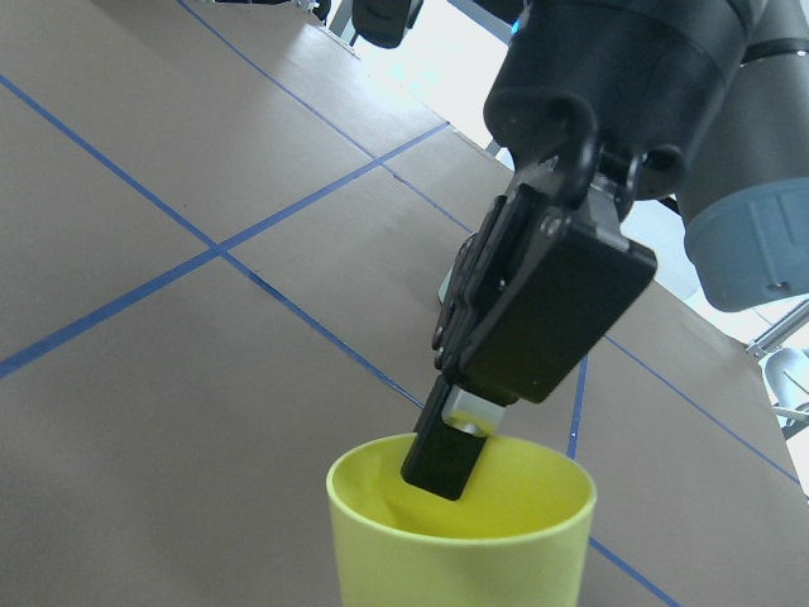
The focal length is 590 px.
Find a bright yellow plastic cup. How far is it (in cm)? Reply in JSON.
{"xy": [503, 546], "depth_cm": 15.7}
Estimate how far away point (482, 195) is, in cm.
101.4
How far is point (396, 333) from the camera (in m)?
0.600
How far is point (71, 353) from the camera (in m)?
0.387
